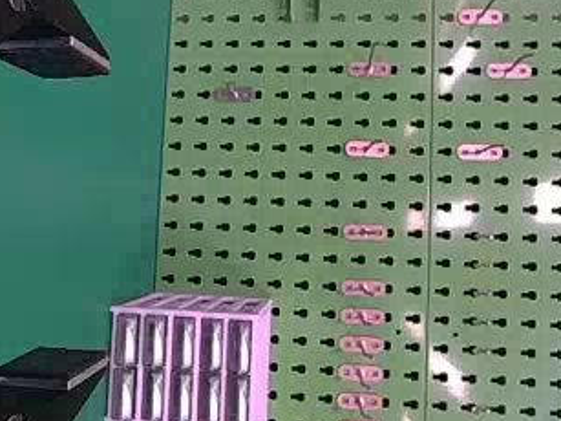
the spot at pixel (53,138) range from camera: 18.0 inches
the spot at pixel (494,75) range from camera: 27.3 inches
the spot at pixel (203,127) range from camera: 29.3 inches
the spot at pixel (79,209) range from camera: 20.1 inches
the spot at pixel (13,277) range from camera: 15.9 inches
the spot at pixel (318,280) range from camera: 27.9 inches
